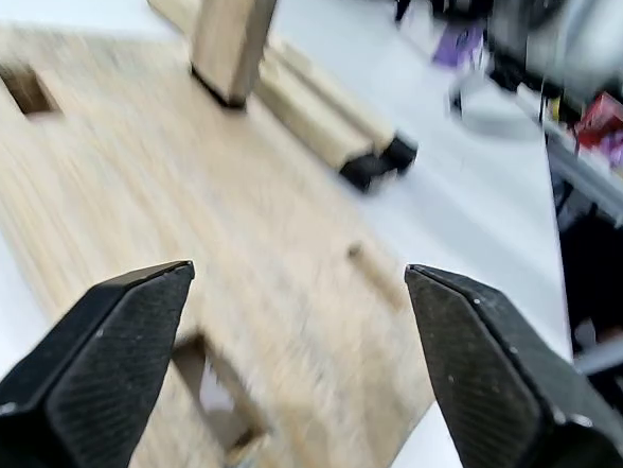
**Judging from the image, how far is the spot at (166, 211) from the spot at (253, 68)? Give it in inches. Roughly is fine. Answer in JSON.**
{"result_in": 4}

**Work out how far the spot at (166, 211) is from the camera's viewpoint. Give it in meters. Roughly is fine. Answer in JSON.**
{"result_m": 0.12}

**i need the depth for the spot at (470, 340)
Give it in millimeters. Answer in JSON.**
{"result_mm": 63}

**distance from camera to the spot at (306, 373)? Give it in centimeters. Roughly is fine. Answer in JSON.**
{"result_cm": 11}

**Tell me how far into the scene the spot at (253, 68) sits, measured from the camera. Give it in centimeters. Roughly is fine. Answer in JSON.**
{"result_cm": 19}

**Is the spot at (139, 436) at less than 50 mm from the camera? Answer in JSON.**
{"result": false}

